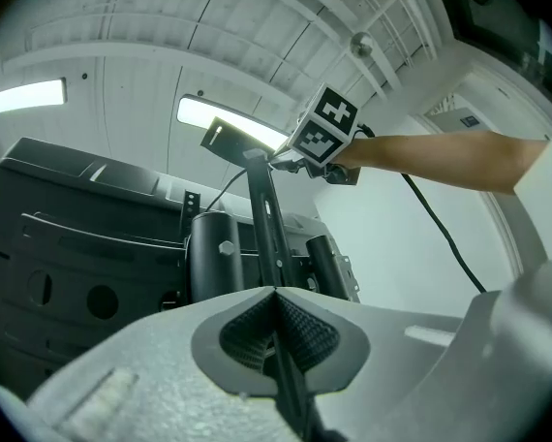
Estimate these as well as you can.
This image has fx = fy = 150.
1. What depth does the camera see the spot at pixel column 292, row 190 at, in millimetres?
Approx. 2108 mm.
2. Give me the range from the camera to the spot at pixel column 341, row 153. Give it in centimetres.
Approx. 20.6 cm.
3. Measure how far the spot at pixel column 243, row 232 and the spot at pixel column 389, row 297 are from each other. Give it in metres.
Approx. 1.366 m.
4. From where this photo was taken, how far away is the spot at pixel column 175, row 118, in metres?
Approx. 0.971 m.
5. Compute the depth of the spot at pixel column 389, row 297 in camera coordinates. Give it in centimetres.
Approx. 97.9 cm.
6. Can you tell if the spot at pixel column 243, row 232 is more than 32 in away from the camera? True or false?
False.
